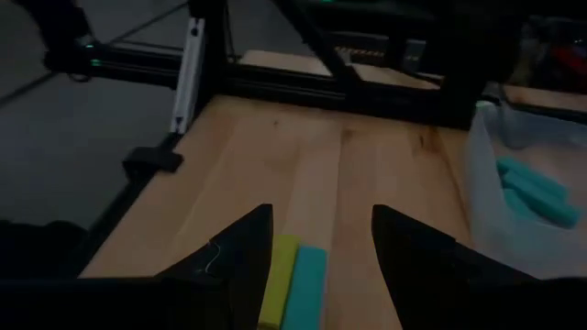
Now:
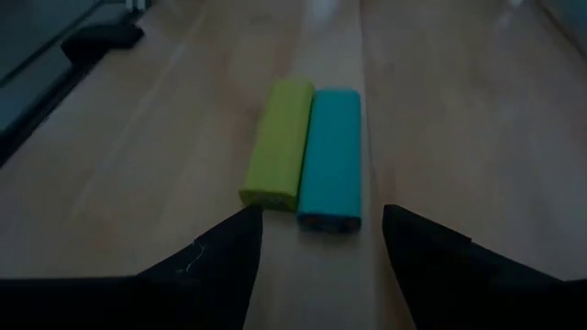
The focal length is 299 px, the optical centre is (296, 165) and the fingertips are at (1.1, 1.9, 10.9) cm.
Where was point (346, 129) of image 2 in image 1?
[314, 281]
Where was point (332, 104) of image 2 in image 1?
[308, 258]
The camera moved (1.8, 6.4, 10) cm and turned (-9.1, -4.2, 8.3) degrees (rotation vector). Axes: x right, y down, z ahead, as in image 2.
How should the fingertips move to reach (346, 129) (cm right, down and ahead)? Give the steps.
Match in image 1: (314, 281)
Lens distortion: small
Without the rotation = (314, 281) rotated by (9.1, 4.2, -8.3) degrees = (347, 225)
Parallax in y = 225 - 129 = 96 px
Pixels from centre = 225 - 165 = 60 px
Depth = (focal length * move down - pixels from centre * move ahead) / parallax = (299 * 6.4 - 60 * 10) / 96 = (1913.6 - 600) / 96 = 1313.6 / 96 = 13.7 cm
Right of the camera = (x - centre x) * depth / focal length = (346 - 296) * 13.7 / 299 = 2.3 cm
Down from the camera = (y - centre y) * depth / focal length = (129 - 165) * 13.7 / 299 = -1.6 cm
Offset = (right, down, depth) - fingertips = (2.3, -1.6, 13.7) - (1.1, 1.9, 10.9) = (1.2, -3.5, 2.8) cm
Would the fingertips close on that exact spot? no
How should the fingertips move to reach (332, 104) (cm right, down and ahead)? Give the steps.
Match in image 1: (308, 258)
Lens distortion: small
Without the rotation = (308, 258) rotated by (9.1, 4.2, -8.3) degrees = (339, 204)
Parallax in y = 204 - 104 = 100 px
Pixels from centre = 204 - 165 = 39 px
Depth = (focal length * move down - pixels from centre * move ahead) / parallax = (299 * 6.4 - 39 * 10) / 100 = (1913.6 - 390) / 100 = 1523.6 / 100 = 15.2 cm
Right of the camera = (x - centre x) * depth / focal length = (332 - 296) * 15.2 / 299 = 1.8 cm
Down from the camera = (y - centre y) * depth / focal length = (104 - 165) * 15.2 / 299 = -3.1 cm
Offset = (right, down, depth) - fingertips = (1.8, -3.1, 15.2) - (1.1, 1.9, 10.9) = (0.7, -5.0, 4.3) cm
Would the fingertips close on that exact spot? no
